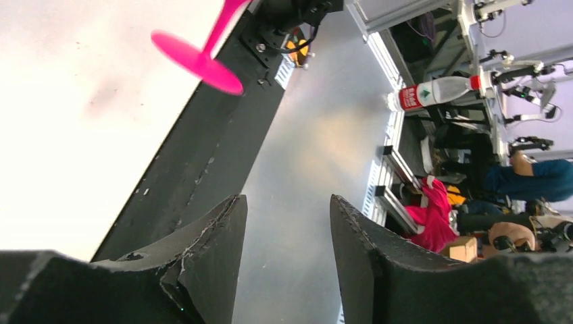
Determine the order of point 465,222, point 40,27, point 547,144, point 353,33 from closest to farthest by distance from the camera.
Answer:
1. point 40,27
2. point 353,33
3. point 465,222
4. point 547,144

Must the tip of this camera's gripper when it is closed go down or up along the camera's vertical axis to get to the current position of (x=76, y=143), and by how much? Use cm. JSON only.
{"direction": "up", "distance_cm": 3.9}

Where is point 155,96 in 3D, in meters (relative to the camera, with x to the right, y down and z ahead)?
(-0.159, -0.080, 0.340)

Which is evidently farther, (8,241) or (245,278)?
(245,278)

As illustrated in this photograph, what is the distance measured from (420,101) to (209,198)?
2.176 ft

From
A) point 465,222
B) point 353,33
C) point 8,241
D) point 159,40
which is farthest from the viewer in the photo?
point 465,222

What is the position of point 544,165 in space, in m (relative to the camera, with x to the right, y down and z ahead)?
(2.029, 0.004, 2.310)

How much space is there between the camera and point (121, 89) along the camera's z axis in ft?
1.030

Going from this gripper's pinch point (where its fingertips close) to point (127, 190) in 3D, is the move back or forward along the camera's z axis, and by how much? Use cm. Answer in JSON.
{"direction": "forward", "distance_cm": 16.1}

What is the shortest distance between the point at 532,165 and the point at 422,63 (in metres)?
1.238

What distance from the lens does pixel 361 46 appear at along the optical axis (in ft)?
2.465

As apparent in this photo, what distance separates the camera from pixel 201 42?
393 millimetres

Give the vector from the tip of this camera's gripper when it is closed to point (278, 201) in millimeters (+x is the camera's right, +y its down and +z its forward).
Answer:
(-20, 42, 332)

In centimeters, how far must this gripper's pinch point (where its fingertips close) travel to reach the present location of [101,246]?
24.2

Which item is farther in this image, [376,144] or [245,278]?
[376,144]

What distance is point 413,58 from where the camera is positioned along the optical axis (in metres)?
2.558

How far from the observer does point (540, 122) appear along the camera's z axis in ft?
9.416

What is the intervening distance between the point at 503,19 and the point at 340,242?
276.5 centimetres

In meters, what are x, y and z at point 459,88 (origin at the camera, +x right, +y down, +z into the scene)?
(0.428, -0.193, 0.739)

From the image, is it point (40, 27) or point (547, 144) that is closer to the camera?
point (40, 27)

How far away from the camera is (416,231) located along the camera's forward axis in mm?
872

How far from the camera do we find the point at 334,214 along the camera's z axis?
0.443 feet

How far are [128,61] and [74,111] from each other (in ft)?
0.263

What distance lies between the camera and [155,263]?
6.3 cm

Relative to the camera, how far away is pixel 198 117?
0.383 m

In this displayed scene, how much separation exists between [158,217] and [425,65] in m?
2.766
